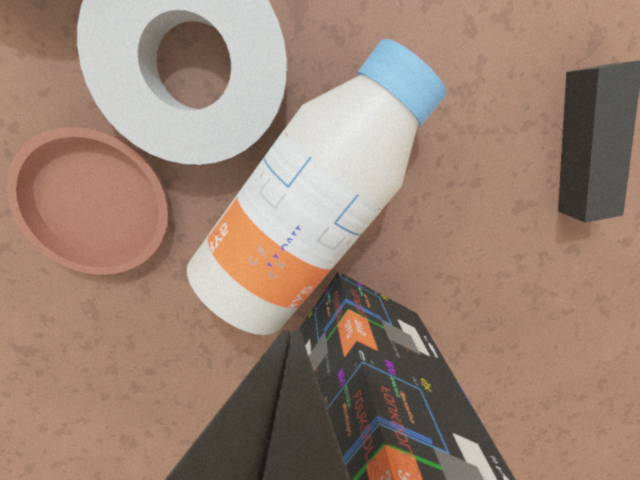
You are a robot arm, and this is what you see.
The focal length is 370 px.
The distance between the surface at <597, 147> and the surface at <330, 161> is 116 millimetres.
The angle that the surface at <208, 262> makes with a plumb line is 38°.
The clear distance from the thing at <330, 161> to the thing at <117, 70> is 6 millimetres.
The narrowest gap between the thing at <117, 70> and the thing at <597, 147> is 119 millimetres.
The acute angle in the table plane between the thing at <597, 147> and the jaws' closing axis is 79°.
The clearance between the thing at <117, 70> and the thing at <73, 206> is 5 millimetres.
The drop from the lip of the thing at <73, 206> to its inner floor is 8 millimetres.
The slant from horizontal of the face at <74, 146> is 2°.
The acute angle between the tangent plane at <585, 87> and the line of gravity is 0°.
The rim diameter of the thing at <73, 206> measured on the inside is 56 millimetres.
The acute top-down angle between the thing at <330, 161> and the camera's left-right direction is 52°.
